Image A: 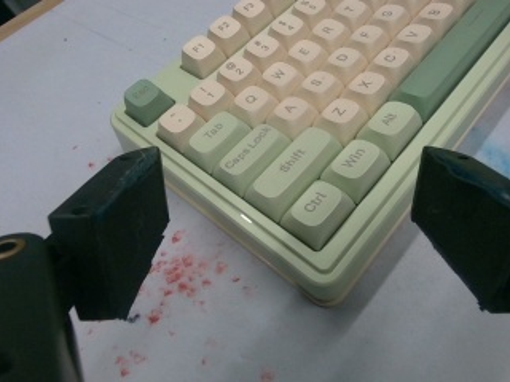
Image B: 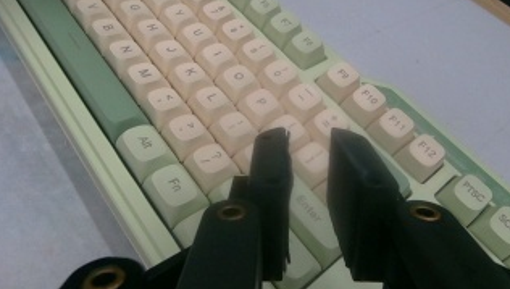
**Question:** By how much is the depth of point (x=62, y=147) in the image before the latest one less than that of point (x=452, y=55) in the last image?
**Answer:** 5.8 cm

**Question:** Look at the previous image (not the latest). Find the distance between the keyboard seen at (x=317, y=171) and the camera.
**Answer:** 13.2 cm

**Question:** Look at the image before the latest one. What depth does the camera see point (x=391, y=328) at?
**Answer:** 11.8 cm

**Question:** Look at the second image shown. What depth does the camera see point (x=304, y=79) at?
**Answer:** 18.5 cm

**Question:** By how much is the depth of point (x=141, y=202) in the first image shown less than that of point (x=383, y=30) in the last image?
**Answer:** 19.5 cm

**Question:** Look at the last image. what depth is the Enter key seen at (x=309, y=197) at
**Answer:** 14.2 cm

